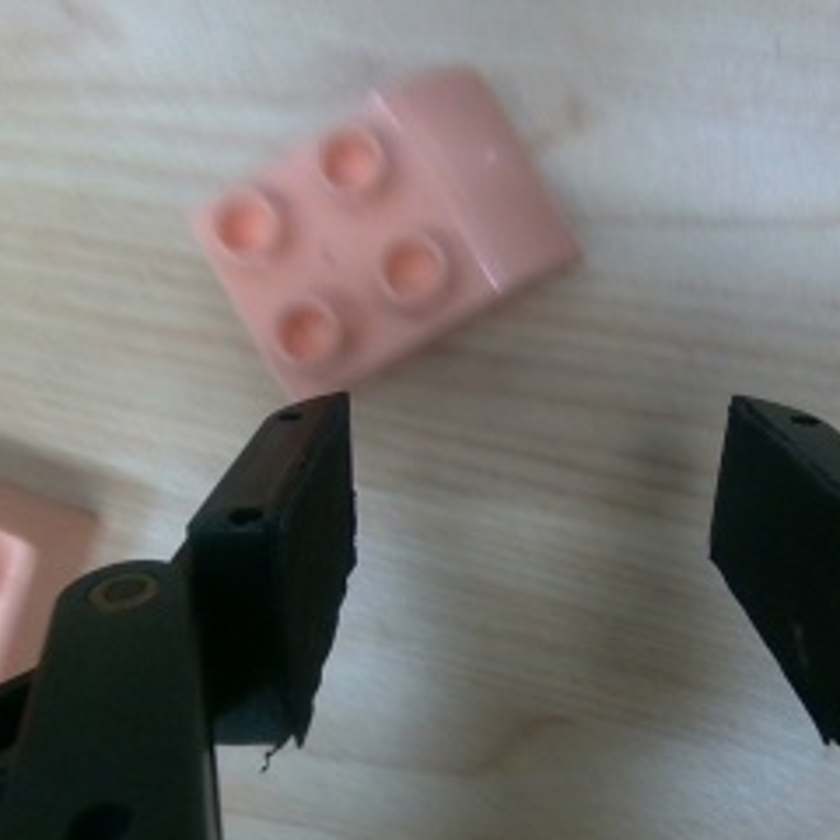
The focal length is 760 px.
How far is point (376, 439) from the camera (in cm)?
12.3
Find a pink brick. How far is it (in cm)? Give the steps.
Pixel: (397, 225)
Opposite edges: (238, 312), (524, 149)
Size in the image = √((524 − 238)² + (312 − 149)²) = 329 px
Actual size ≈ 5.2 cm
Depth = focal length × actual size ÷ size in the image = 760 × 5.2 ÷ 329 = 12.0 cm
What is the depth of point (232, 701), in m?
0.071
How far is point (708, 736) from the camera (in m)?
0.122
